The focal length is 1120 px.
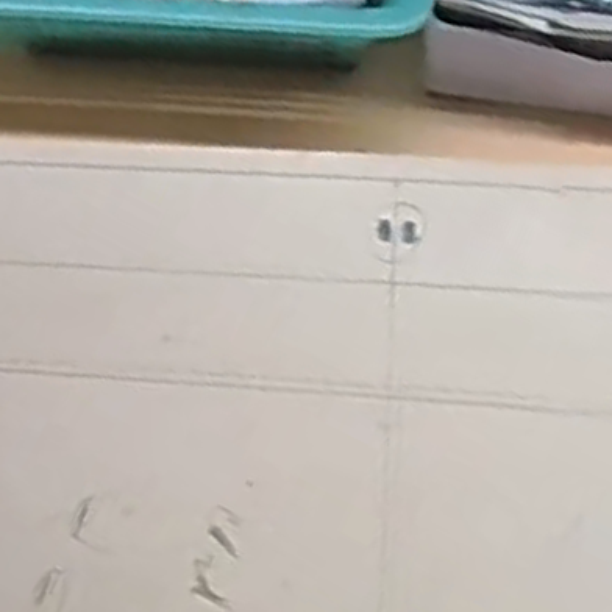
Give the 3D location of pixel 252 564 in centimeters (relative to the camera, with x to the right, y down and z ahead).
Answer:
(-1.7, 8.0, 35.6)

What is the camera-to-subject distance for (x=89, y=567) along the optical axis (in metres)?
0.358

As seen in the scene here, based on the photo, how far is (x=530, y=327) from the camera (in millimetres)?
379

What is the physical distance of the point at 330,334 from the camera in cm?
37.9

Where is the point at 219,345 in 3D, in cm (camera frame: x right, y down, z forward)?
(-2.9, 1.3, 38.1)

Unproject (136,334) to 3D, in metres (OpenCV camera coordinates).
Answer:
(-0.058, 0.010, 0.383)

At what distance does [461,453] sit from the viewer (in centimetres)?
36.5

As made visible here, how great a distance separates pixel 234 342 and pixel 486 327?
0.084 meters

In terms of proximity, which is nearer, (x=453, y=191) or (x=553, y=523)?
(x=553, y=523)

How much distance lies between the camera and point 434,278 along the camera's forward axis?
0.384m

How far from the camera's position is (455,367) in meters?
0.374

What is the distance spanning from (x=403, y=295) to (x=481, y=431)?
2.03 inches

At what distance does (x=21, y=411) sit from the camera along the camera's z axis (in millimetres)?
373

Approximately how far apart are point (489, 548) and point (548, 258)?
99 mm

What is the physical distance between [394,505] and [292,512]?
0.032 m

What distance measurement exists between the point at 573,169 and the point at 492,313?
6.6cm

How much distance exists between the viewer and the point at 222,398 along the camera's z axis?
0.374 metres

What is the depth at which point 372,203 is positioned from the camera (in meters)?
0.393

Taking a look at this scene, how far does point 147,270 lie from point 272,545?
104 mm

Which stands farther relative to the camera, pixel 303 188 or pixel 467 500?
pixel 303 188
